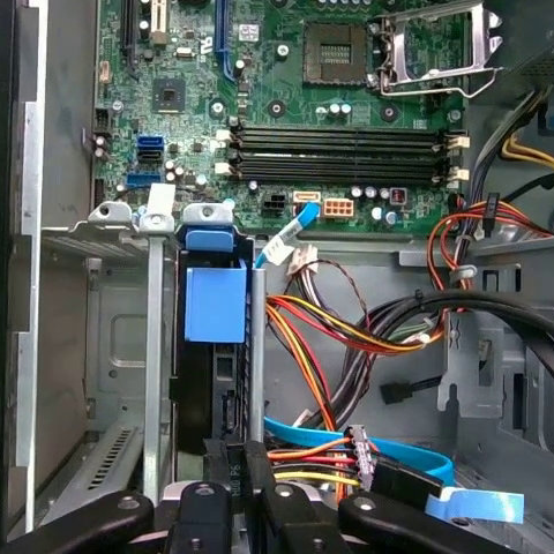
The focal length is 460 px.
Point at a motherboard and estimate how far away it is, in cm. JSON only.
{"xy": [245, 103], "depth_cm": 30.0}
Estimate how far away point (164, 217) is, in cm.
15.9
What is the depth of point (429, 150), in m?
0.294
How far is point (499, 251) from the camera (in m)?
0.256
